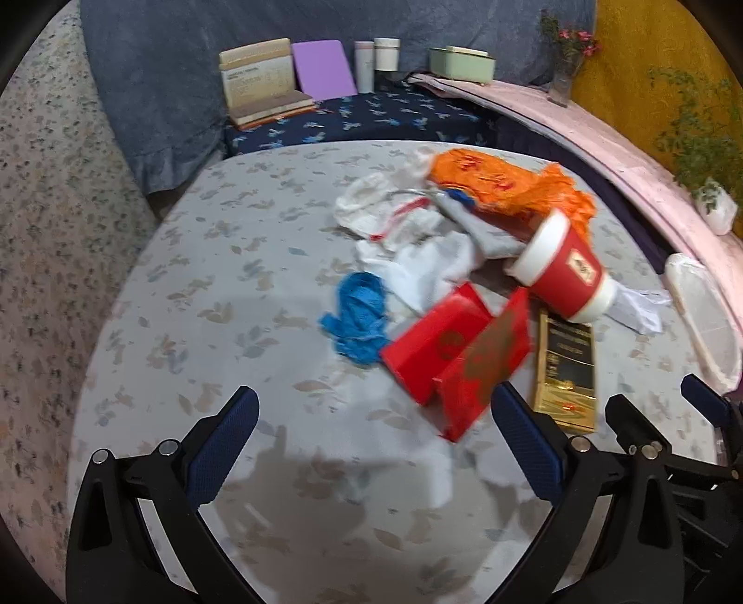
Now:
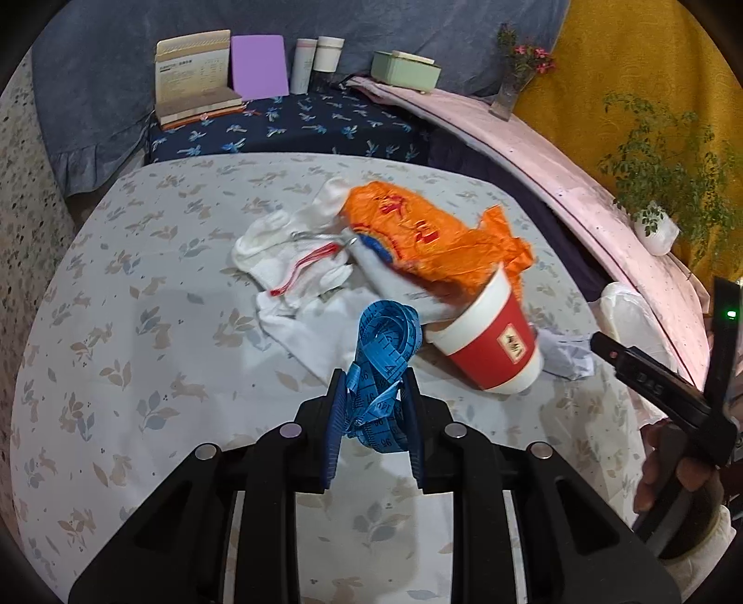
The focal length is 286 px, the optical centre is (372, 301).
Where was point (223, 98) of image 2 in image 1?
[294, 99]
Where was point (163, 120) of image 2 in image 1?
[239, 121]
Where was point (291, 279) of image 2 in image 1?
[388, 227]
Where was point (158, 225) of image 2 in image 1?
[254, 199]
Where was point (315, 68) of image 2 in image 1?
[376, 68]
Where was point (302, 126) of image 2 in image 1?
[375, 120]
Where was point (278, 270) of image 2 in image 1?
[376, 222]
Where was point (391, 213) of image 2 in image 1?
[471, 170]
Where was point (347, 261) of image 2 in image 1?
[437, 211]
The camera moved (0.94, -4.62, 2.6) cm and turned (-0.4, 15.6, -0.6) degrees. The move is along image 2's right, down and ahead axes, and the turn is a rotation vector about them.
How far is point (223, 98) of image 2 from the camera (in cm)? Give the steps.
Match in image 1: (294, 99)
Lens distortion: too large to triangulate
Depth ≈ 48.5 cm
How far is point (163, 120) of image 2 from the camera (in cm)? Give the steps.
Match in image 1: (239, 121)
Lens distortion: too large to triangulate
Depth ≈ 39.9 cm
